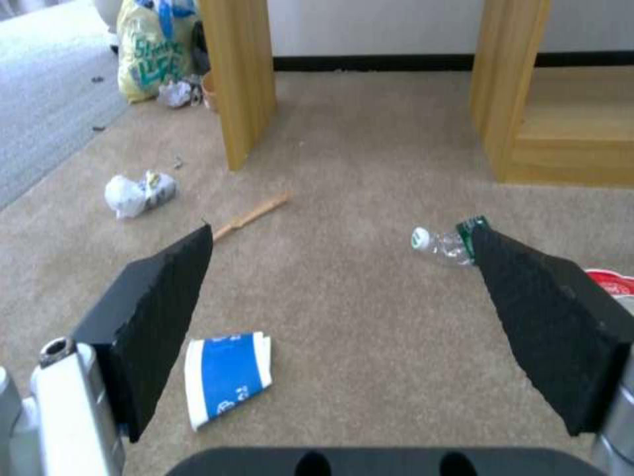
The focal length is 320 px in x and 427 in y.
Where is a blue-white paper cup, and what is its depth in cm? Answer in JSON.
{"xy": [228, 377], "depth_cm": 45.7}
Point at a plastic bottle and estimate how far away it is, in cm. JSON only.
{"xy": [439, 243], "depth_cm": 61.3}
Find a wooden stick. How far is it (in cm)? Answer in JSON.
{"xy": [255, 215], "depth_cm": 71.9}
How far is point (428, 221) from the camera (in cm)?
67.8
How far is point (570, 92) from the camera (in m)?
0.810
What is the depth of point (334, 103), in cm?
110.5
